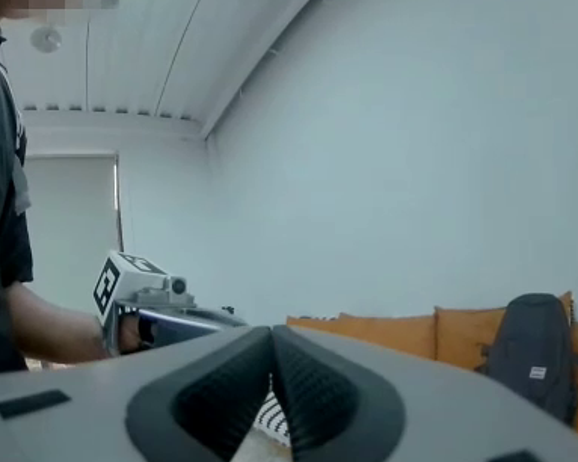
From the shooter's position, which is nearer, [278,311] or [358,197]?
[358,197]

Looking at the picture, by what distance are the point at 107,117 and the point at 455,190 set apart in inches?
107.88

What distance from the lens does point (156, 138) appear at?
2.036 m

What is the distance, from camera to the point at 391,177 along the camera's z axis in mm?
1047

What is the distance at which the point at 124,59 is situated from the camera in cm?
121.8

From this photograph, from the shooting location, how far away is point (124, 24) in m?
0.958

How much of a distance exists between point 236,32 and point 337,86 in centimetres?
97.8

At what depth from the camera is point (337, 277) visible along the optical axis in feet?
4.344

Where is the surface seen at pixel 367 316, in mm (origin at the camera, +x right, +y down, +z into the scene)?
(428, 463, 1190)

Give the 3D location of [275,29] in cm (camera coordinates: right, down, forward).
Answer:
(-6.5, -142.3, 127.1)

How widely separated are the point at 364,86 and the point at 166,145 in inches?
78.57

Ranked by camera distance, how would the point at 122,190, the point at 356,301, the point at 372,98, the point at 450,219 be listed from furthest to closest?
the point at 122,190
the point at 356,301
the point at 372,98
the point at 450,219

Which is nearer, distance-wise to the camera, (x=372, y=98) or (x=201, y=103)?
(x=372, y=98)

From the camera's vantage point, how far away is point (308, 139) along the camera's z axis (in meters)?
1.388

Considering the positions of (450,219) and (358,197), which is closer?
(450,219)

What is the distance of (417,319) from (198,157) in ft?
7.847

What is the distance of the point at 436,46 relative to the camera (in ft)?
2.508

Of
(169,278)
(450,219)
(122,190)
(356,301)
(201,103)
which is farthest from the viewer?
(201,103)

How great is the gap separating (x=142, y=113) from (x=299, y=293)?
2.271 meters

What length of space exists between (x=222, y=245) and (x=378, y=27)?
85.70 inches

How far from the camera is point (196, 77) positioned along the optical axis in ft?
5.525

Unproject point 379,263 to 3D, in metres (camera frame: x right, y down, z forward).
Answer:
(0.458, 0.166, 1.127)

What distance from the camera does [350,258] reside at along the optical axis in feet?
4.100
